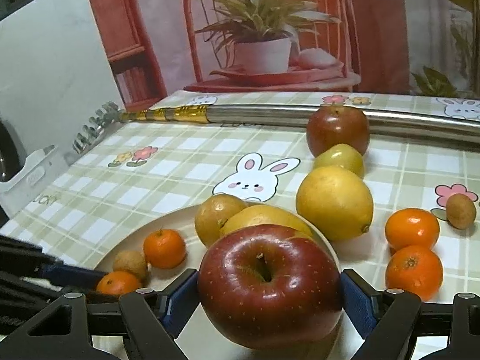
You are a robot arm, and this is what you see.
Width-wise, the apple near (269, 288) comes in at 2.3 inches.
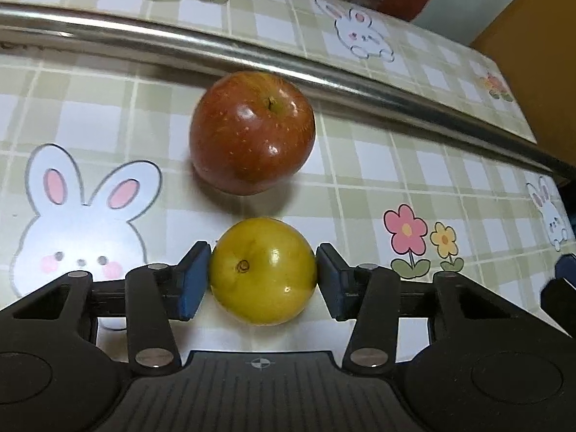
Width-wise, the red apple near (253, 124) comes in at 2.5 inches.
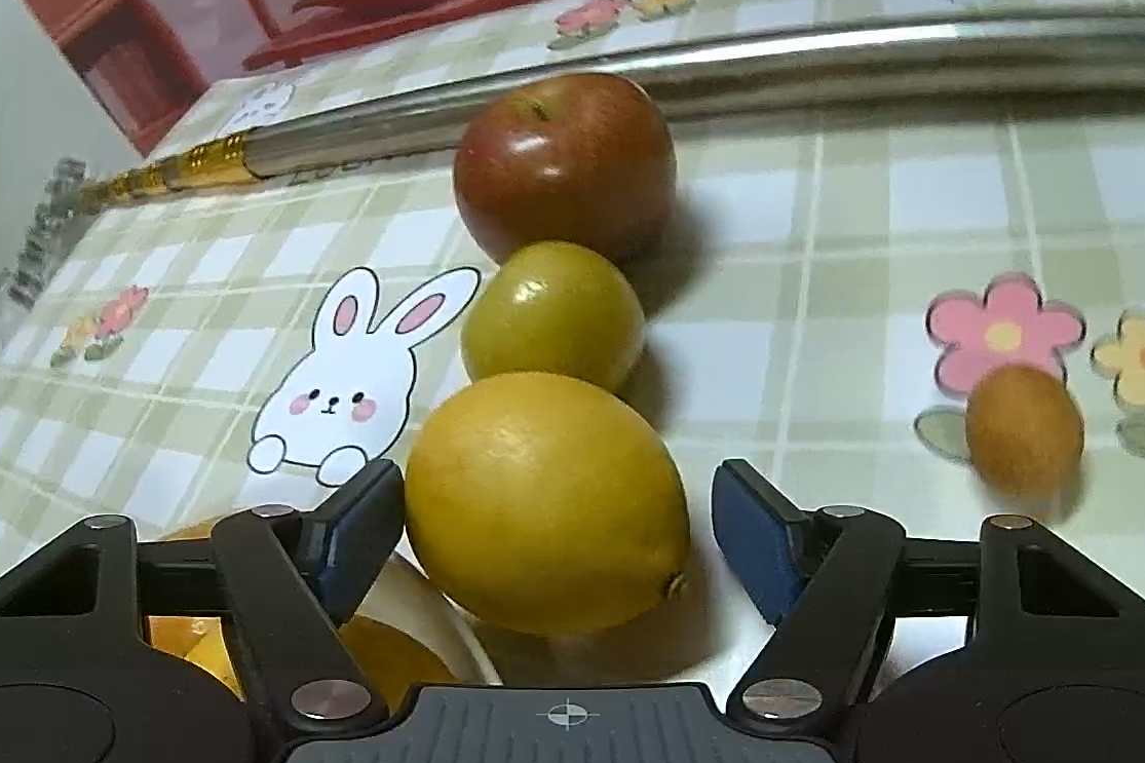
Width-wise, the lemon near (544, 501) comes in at 1.9 inches.
